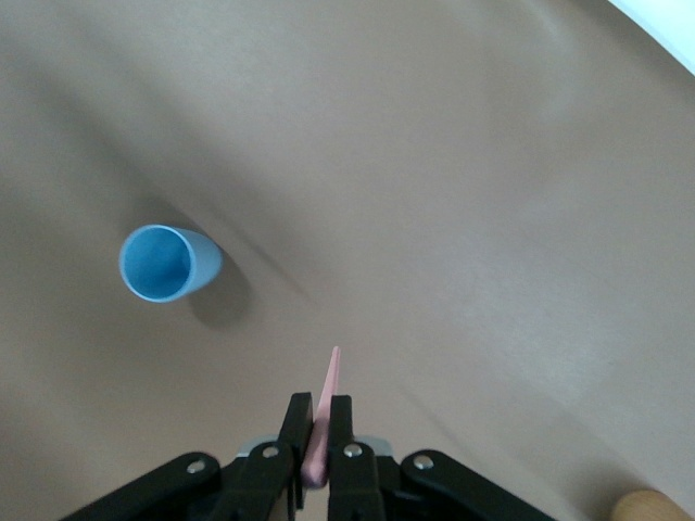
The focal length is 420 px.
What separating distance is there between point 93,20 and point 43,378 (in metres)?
0.452

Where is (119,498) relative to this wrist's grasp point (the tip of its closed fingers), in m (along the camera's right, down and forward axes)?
(-0.043, -0.005, -0.067)

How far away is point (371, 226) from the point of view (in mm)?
492

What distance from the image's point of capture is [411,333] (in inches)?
19.60

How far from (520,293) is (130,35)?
552mm

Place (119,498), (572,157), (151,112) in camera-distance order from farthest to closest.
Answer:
(151,112) > (572,157) > (119,498)

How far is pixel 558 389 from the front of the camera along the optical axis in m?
0.485

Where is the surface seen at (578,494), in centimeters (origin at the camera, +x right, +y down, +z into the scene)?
(26.9, 27.4, 49.0)

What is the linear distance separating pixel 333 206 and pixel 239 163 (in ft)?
0.407

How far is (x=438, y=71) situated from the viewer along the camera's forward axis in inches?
18.54

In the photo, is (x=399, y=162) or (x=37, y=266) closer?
(x=399, y=162)

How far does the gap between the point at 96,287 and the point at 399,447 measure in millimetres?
425

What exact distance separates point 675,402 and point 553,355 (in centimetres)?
14.4

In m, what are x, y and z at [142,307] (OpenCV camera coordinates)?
(-0.258, 0.057, 0.521)

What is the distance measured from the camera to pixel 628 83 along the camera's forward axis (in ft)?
1.494

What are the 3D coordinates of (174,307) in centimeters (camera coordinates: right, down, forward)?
(-21.8, 5.6, 51.9)

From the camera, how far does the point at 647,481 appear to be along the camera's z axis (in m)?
0.481

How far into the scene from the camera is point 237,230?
0.504 m

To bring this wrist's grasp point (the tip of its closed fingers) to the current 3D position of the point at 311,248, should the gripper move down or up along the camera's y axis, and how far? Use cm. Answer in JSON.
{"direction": "up", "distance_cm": 7.7}

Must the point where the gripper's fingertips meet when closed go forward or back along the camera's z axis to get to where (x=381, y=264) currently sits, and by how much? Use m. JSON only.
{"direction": "forward", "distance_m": 0.331}

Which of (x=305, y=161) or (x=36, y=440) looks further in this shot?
(x=36, y=440)

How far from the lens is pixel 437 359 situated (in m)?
0.497

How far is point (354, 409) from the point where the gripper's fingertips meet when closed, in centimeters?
36.6

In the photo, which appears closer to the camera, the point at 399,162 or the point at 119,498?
the point at 119,498

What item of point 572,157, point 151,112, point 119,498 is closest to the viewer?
point 119,498

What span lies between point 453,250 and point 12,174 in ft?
1.807

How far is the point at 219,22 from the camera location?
488 millimetres
